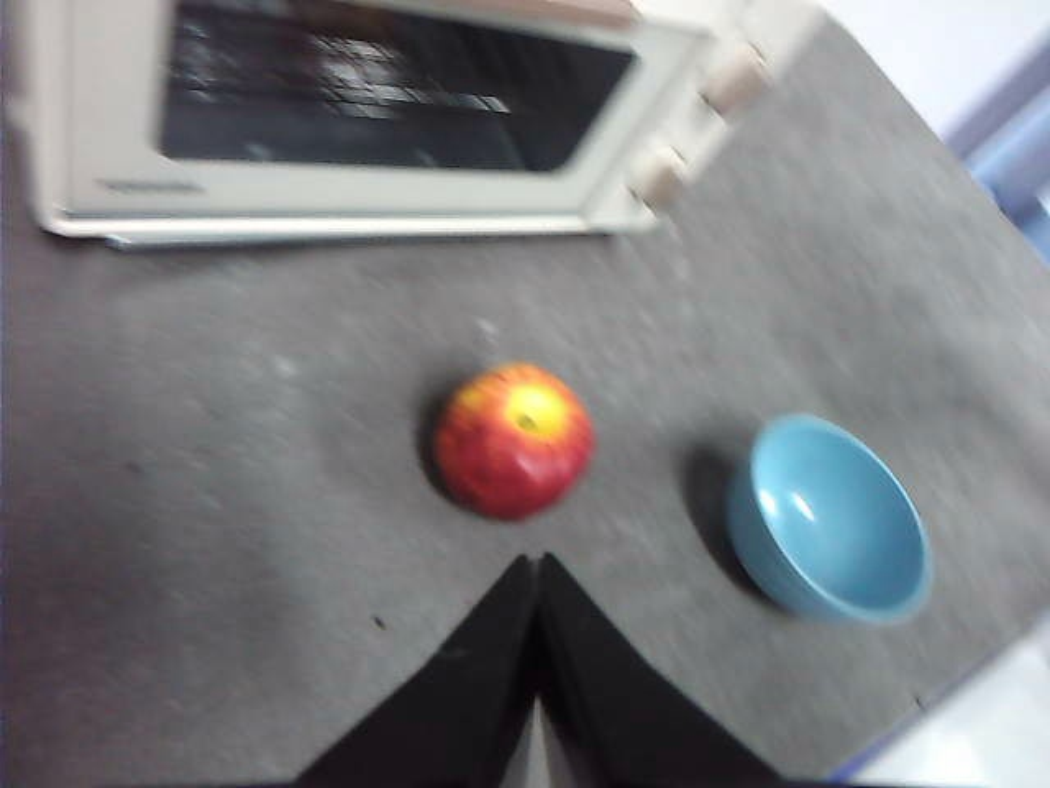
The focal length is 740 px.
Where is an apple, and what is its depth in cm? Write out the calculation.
Position in the image: (512, 440)
Edges: (440, 477), (583, 406)
Size in pixels = sqrt((583 - 440)^2 + (477 - 406)^2) = 160 px
Real size ≈ 8.0 cm
Distance = focal length * real size / size in pixels = 740 * 8.0 / 160 = 37.0 cm
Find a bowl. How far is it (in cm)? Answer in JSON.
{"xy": [829, 517], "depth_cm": 47.4}
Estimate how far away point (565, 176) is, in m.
0.453
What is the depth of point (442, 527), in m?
0.370
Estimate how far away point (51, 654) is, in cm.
27.2
